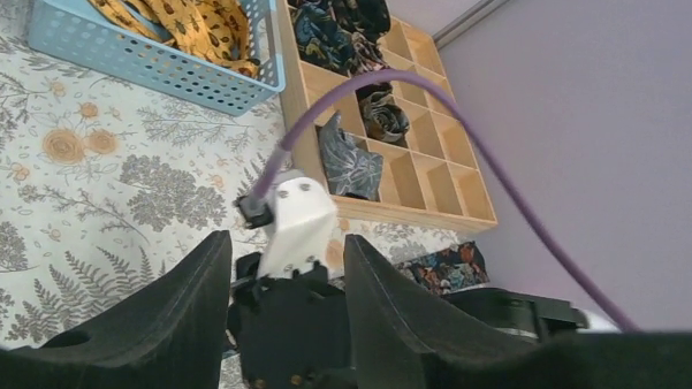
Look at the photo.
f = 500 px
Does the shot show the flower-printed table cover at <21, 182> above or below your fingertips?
above
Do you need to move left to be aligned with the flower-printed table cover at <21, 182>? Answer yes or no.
yes
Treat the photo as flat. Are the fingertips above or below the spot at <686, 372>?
above
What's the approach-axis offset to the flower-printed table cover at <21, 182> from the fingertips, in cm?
about 21.0 cm
